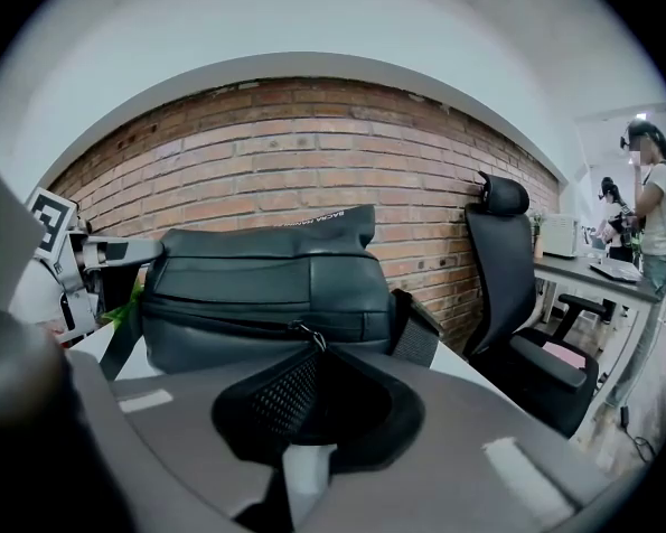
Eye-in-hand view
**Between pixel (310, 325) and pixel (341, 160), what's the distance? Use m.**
Approximately 0.493 m.

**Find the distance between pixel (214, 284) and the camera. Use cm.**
Somewhere near 13.2 cm.

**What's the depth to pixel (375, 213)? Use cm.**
50.3 cm.

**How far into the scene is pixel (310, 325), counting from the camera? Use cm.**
The depth is 11.6 cm.

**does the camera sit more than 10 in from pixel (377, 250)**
Yes.

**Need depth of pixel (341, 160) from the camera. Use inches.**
Its depth is about 17.8 in.

